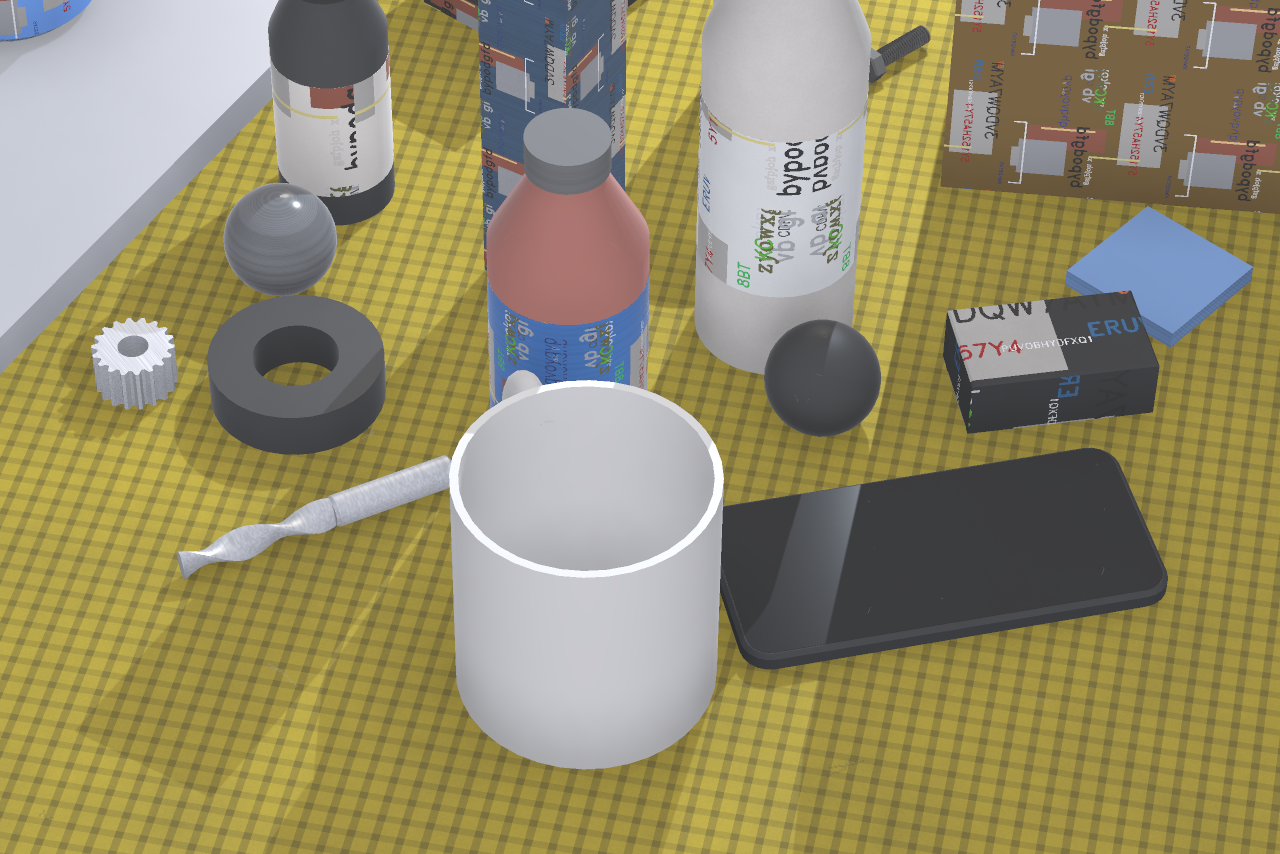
[request] Guess how far the bolt located at (896, 51) is from the lens. I need it in meters.
[reply] 1.59m.
[request] Not the pixel distance, the real one: how far is the bolt located at (896, 51) from the box located at (1050, 361)? I need it in meters.
[reply] About 0.20m, straight-line.
[request] How far does the ball located at (280, 239) lie from the point of view of this shot? I need it in meters.
[reply] That's 1.46m.
[request] Kindly provide the distance between the ball located at (280, 239) and the point at (914, 519). I need it in meters.
[reply] It comes to 0.26m.
[request] Estimate the distance from the camera to the box located at (1050, 361). I need it in meters.
[reply] The box located at (1050, 361) sits about 1.44m away.
[request] How far away from the viewer does the point at (689, 453) sit? I need it in meters.
[reply] About 1.32m from the camera.
[request] Can you tell how far the point at (3, 576) is from the camera? I need it in meters.
[reply] It's roughly 1.39m from the lens.
